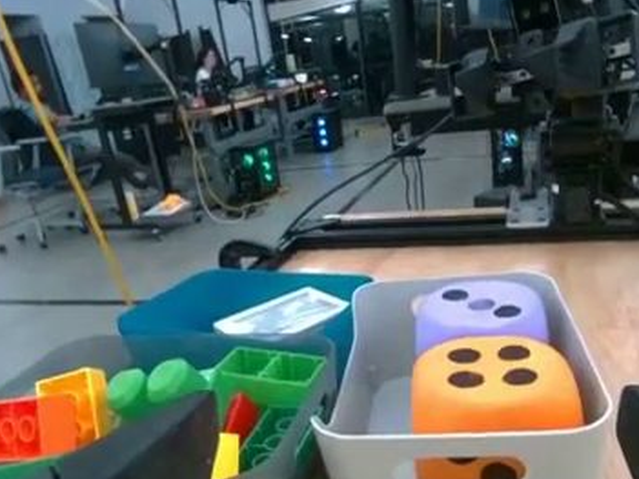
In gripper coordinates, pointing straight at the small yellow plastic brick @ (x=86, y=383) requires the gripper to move down.
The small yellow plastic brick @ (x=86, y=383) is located 11 in from the end effector's fingertips.
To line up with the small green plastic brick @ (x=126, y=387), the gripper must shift left.
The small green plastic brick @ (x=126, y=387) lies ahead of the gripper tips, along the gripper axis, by 7 in.
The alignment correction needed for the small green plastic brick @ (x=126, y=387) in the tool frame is 5 in left and 4 in down.
